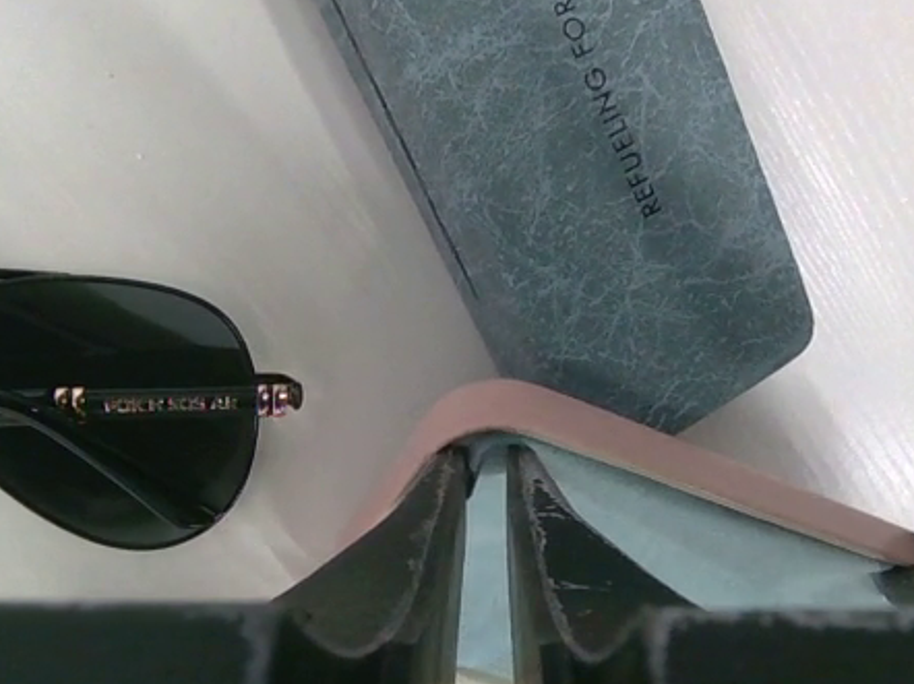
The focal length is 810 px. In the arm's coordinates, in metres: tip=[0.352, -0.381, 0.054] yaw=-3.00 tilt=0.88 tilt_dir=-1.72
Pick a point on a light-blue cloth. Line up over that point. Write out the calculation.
Light-blue cloth: pixel (722, 558)
Spot straight below the gripper: (479, 457)
Offset right in the picture ≈ 0.060 m
Offset up in the picture ≈ -0.028 m
Picture right, in the arm's axes = (cos(yaw), sin(yaw)) = (cos(-3.00), sin(-3.00)) = (-0.990, -0.141)
Picture up, in the arm's axes = (-sin(yaw), cos(yaw)) = (0.141, -0.990)
Move = offset right * picture right + offset up * picture up = 0.060 * (-0.990, -0.141) + (-0.028) * (0.141, -0.990) = (-0.063, 0.019) m
New position = tip + move = (0.352, -0.381) + (-0.063, 0.019) = (0.289, -0.362) m
Distance to move = sqrt((-0.063)^2 + 0.019^2) = 0.066 m
Lined up before moving (within 0.02 m)? 0.066 >= 0.02, so no
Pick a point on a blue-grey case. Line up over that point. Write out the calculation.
Blue-grey case: pixel (515, 17)
Spot straight below the gripper: (479, 457)
Offset right in the picture ≈ 0.010 m
Offset up in the picture ≈ 0.084 m
Picture right, in the arm's axes = (cos(yaw), sin(yaw)) = (cos(-3.00), sin(-3.00)) = (-0.990, -0.141)
Picture up, in the arm's axes = (-sin(yaw), cos(yaw)) = (0.141, -0.990)
Move = offset right * picture right + offset up * picture up = 0.010 * (-0.990, -0.141) + 0.084 * (0.141, -0.990) = (0.002, -0.085) m
New position = tip + move = (0.352, -0.381) + (0.002, -0.085) = (0.354, -0.466) m
Distance to move = sqrt(0.002^2 + (-0.085)^2) = 0.085 m
Lined up before moving (within 0.02 m)? 0.085 >= 0.02, so no
